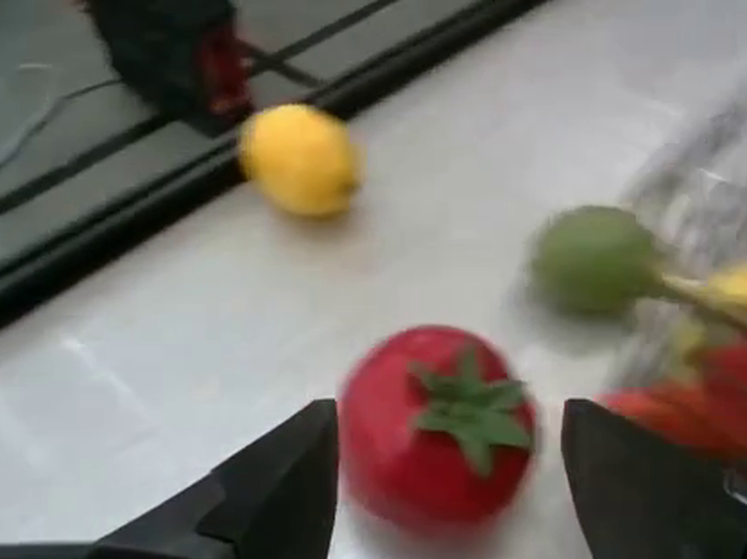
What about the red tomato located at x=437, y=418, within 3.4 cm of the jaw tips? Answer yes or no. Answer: No.
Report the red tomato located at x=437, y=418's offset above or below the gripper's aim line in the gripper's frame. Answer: Down 2.5 cm.
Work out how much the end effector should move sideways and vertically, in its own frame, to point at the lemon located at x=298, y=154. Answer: Left 5.9 cm, then up 3.8 cm.
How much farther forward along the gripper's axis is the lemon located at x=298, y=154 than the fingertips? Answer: About 19.4 cm.
